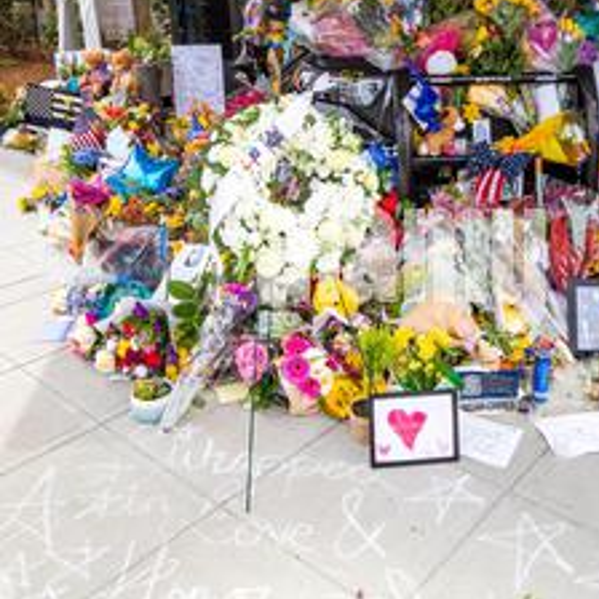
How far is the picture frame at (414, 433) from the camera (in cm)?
253.1
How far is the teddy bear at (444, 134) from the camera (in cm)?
336.9
